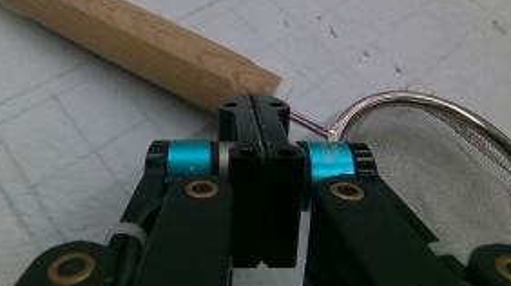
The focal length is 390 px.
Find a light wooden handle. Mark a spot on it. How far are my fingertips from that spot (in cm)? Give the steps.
Where the fingertips would meet: pixel (247, 132), depth: about 11.2 cm
Light wooden handle: pixel (118, 29), depth: about 12.3 cm
Forward = object depth - fingertip depth = 12.3 - 11.2 = 1.1 cm
Right of the fingertips: about -4.0 cm
Down from the fingertips: about -3.2 cm
Straight-line distance = sqrt(forward^2 + right^2 + down^2) = sqrt(1.1^2 + (-4.0)^2 + (-3.2)^2) = 5.2 cm
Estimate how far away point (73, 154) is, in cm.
11.4
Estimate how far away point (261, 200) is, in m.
0.074
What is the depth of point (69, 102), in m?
0.124
